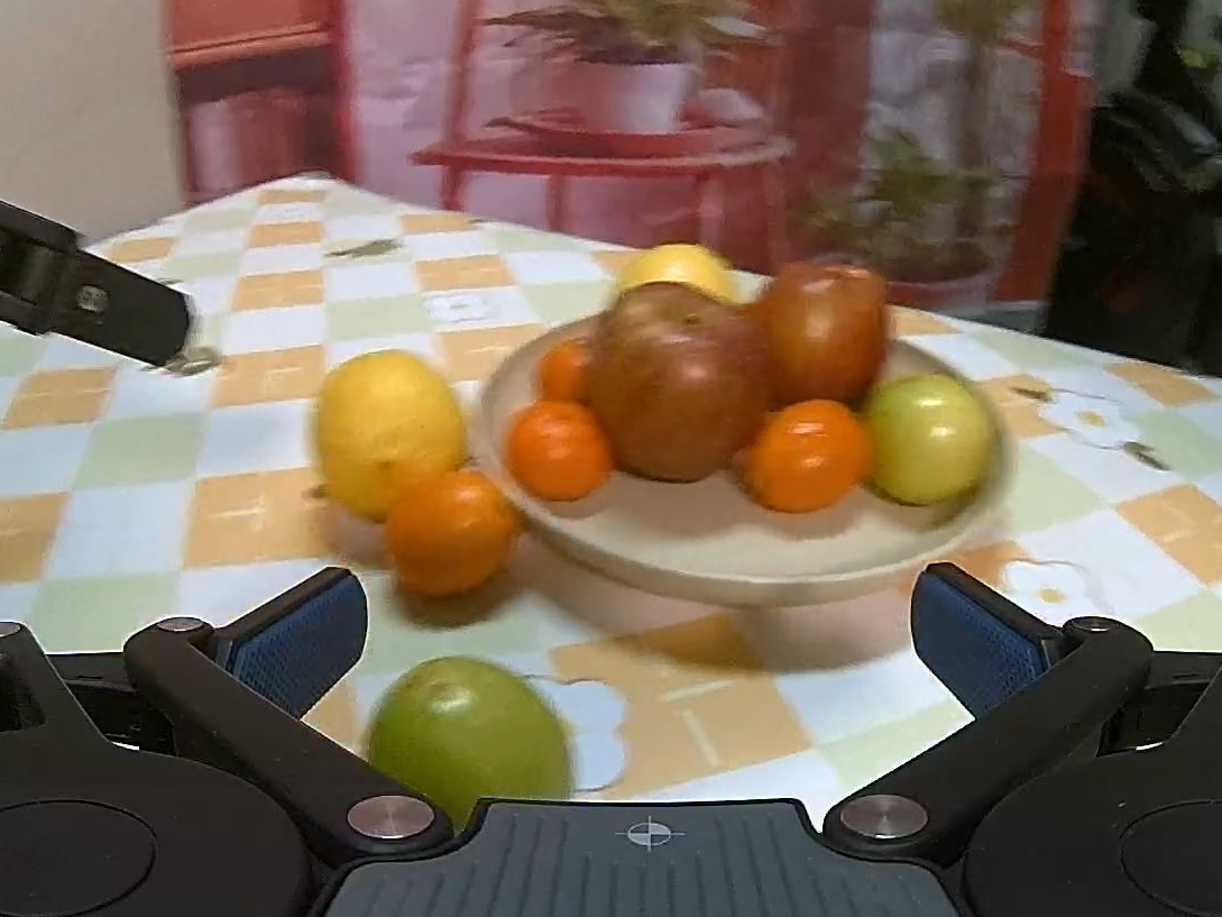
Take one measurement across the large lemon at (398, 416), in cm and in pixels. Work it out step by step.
Physical size ~ 5.0 cm
Endpoints: (320, 470), (447, 383)
Size in pixels = sqrt((447 - 320)**2 + (470 - 383)**2) = 154 px
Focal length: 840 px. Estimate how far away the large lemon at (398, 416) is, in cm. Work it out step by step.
Depth = focal length * physical size / size in pixels = 840 * 5.0 / 154 = 27.3 cm
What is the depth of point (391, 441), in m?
0.248
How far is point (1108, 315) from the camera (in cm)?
122.2
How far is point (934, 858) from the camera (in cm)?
5.3
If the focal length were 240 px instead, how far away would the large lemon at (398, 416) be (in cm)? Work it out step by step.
Depth = focal length * physical size / size in pixels = 240 * 5.0 / 154 = 7.8 cm
